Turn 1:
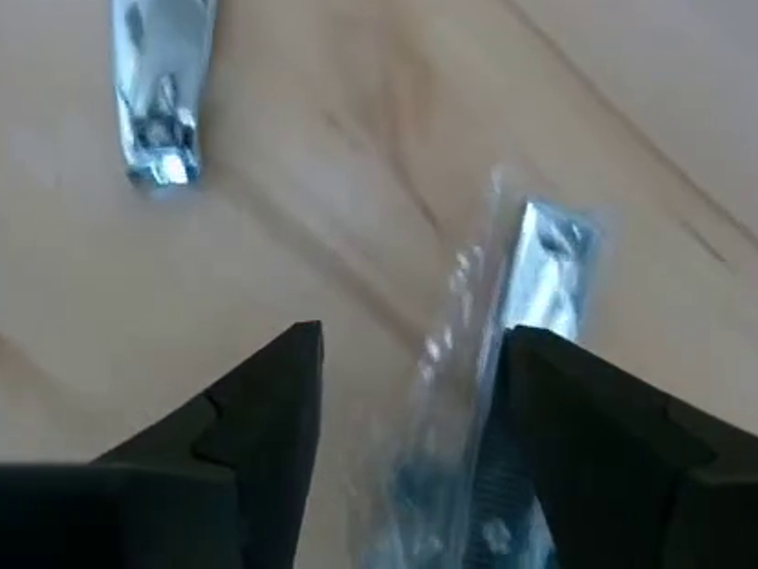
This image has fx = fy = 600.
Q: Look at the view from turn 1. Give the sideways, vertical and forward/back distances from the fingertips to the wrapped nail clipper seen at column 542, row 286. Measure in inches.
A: Should be 1.1 inches right, 0.2 inches up and 0.6 inches forward.
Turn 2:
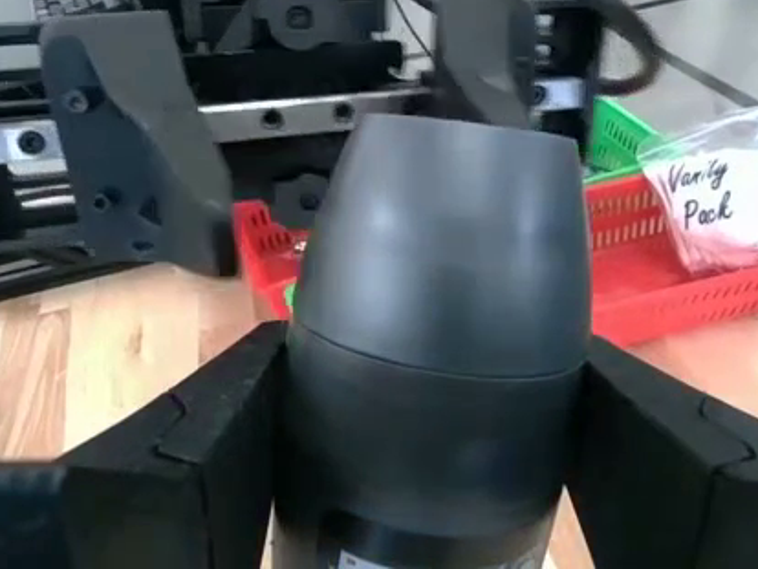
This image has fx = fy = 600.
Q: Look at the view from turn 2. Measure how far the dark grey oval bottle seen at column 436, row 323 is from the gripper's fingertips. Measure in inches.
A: I'd put it at 1.5 inches.
